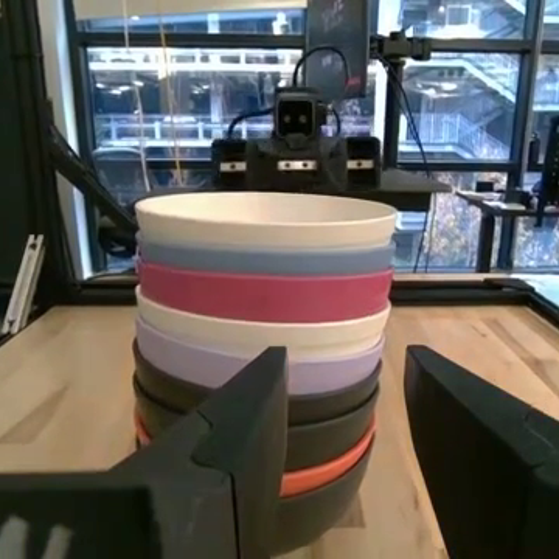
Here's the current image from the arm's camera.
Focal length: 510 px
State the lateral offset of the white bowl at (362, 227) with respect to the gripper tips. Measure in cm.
right: 1.7 centimeters
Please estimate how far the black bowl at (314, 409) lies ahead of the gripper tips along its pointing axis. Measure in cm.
10.6 centimeters
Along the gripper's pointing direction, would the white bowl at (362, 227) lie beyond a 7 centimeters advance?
yep
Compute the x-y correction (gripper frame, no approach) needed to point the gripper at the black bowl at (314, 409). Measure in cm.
left: 0.5 centimeters, down: 8.6 centimeters
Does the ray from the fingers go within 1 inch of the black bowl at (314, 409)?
nope
